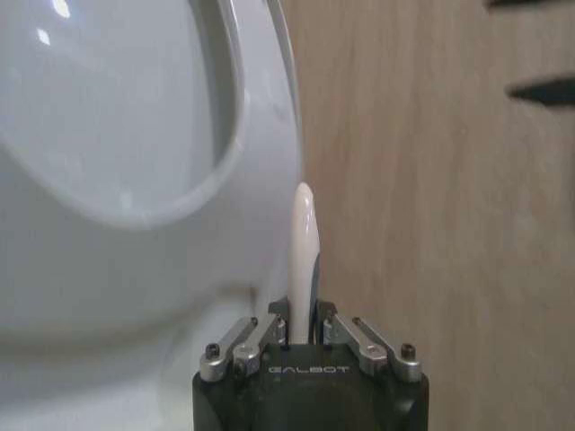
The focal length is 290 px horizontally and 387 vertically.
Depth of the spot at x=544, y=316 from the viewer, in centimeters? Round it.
About 42cm.
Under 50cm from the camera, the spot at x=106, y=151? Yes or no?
Yes
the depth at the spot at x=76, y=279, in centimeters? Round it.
18cm from the camera.
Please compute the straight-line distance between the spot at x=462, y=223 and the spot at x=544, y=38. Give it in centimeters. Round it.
Roughly 25cm.
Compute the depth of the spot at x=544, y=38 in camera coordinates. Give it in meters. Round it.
It's roughly 0.46m from the lens.
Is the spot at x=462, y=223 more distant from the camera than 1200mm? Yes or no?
No
